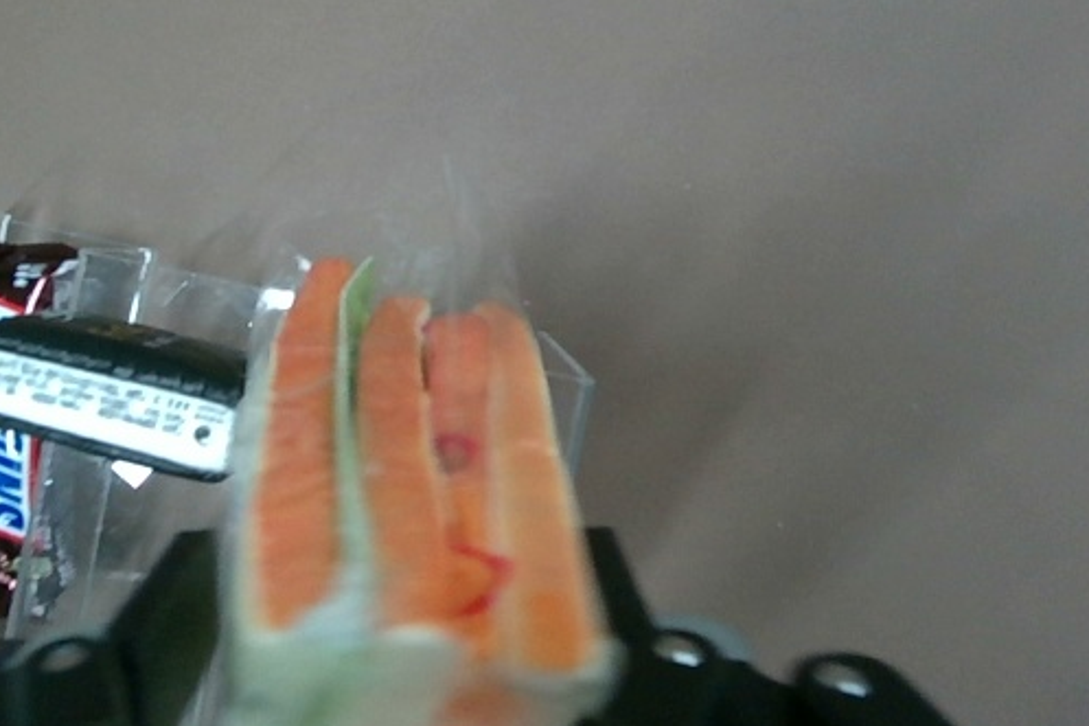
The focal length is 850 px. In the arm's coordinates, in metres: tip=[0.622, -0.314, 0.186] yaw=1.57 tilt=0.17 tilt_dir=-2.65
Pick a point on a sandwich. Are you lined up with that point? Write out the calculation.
Sandwich: at (413, 485)
Spot straight below the gripper: (401, 554)
Offset right in the picture ≈ 0.006 m
Offset up in the picture ≈ 0.019 m
Picture right, in the arm's axes = (cos(yaw), sin(yaw)) = (cos(1.57), sin(1.57)) = (0.001, 1.000)
Picture up, in the arm's axes = (-sin(yaw), cos(yaw)) = (-1.000, 0.001)
Move = offset right * picture right + offset up * picture up = 0.006 * (0.001, 1.000) + 0.019 * (-1.000, 0.001) = (-0.019, 0.006) m
New position = tip + move = (0.622, -0.314) + (-0.019, 0.006) = (0.603, -0.308) m
Length of the move = sqrt((-0.019)^2 + 0.006^2) = 0.01992 m
Lined up (within 0.02 m)? 0.01992 < 0.02, so yes
